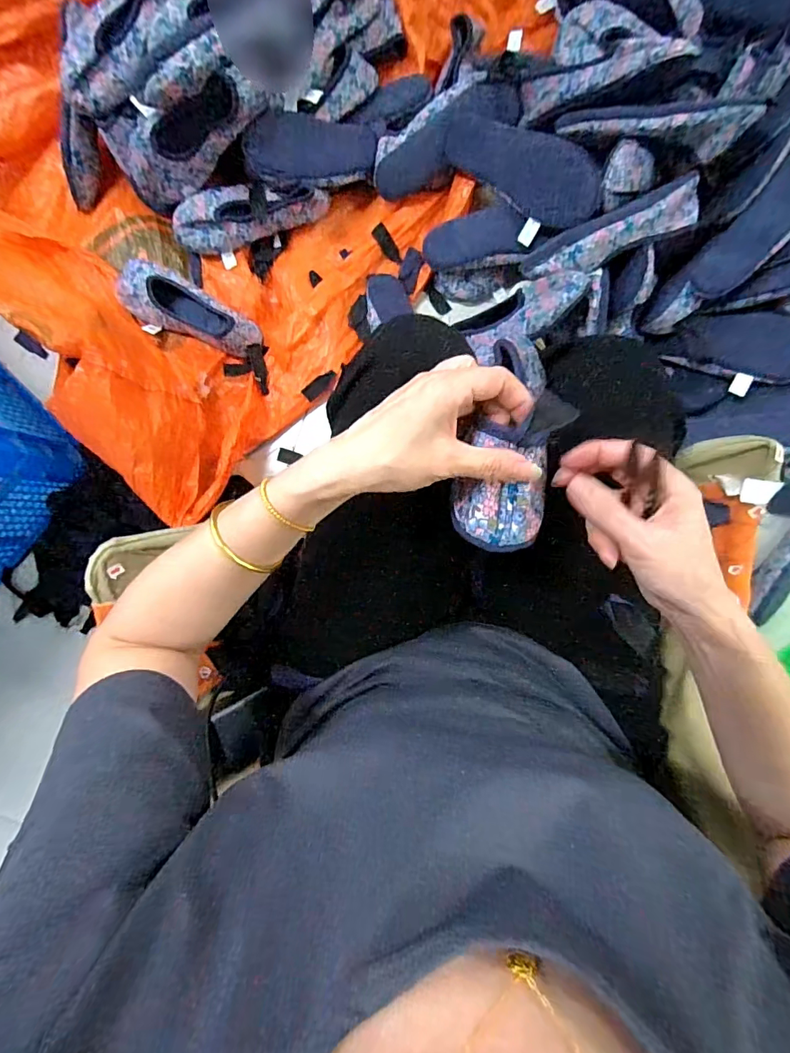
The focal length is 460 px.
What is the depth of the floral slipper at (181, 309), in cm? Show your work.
Edge pixels: (119, 274), (246, 357)
Actual size across the line of sight ≈ 25.4 cm
Size in pixels = √((246 - 119)² + (357 - 274)²) = 152 px
Distance = focal length × actual size / size in pixels = 460 × 25.4 / 152 = 76.9 cm
